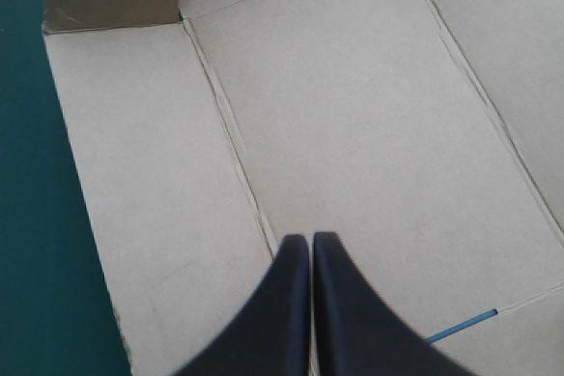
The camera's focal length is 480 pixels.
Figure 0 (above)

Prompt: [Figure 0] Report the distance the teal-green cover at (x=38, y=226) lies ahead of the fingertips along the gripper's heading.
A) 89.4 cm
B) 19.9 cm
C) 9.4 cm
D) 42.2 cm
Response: B)

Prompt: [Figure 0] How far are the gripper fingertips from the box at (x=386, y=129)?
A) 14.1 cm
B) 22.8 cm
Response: B)

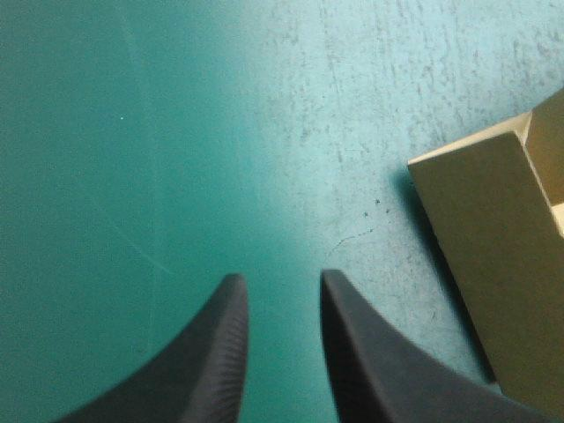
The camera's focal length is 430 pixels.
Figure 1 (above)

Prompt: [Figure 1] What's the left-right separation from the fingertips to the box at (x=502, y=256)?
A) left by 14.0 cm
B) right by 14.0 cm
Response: B)

